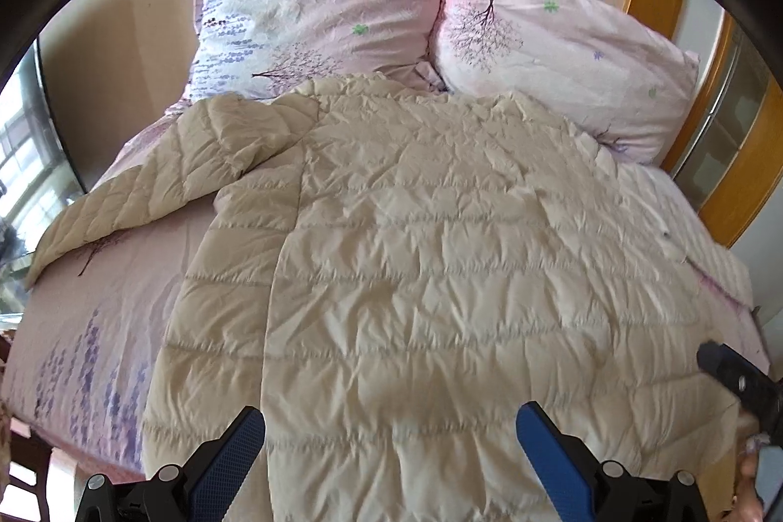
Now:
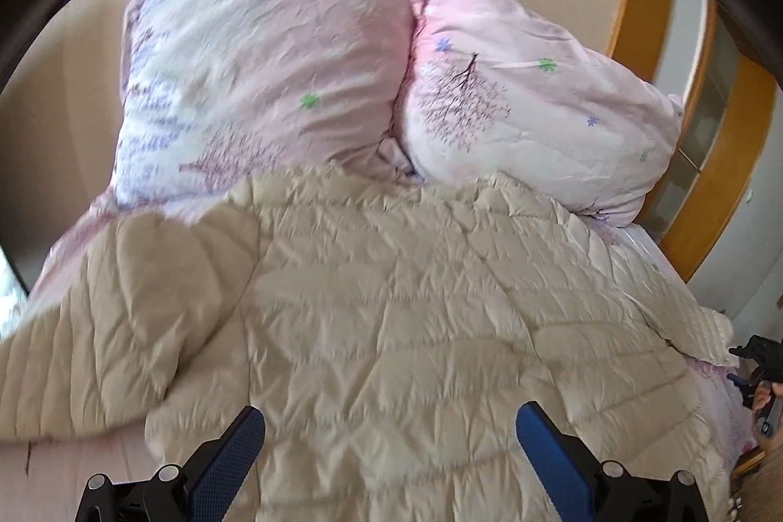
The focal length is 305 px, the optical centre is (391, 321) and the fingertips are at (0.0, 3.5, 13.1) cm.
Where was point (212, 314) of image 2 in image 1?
[282, 139]
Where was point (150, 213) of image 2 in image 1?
[233, 93]
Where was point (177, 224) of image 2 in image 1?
[254, 102]
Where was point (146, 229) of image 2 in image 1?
[231, 101]
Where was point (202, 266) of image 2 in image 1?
[276, 119]
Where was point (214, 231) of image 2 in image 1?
[284, 106]
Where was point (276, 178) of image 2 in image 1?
[332, 79]
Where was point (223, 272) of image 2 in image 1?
[291, 124]
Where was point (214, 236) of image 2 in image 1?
[284, 108]
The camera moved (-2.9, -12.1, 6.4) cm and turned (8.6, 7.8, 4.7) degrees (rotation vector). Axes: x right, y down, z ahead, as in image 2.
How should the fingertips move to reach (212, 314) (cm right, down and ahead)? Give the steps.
Match in image 1: (282, 139)
Lens distortion: too large to triangulate
Depth by eye ≈ 18.1 cm
Right of the camera ≈ -12.1 cm
Down from the camera ≈ -0.5 cm
From the fingertips = (right, down, depth) - fingertips = (-12.1, -0.5, 18.1) - (0.0, 3.5, 13.1) = (-12.1, -4.0, 5.0) cm
Between the fingers? no
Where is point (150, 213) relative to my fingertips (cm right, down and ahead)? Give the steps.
Match in image 1: (233, 93)
Lens distortion: too large to triangulate
Depth by eye ≈ 19.8 cm
Right of the camera ≈ -21.8 cm
Down from the camera ≈ -9.8 cm
From the fingertips = (right, down, depth) - fingertips = (-21.8, -9.8, 19.8) - (0.0, 3.5, 13.1) = (-21.8, -13.3, 6.7) cm
Between the fingers? no
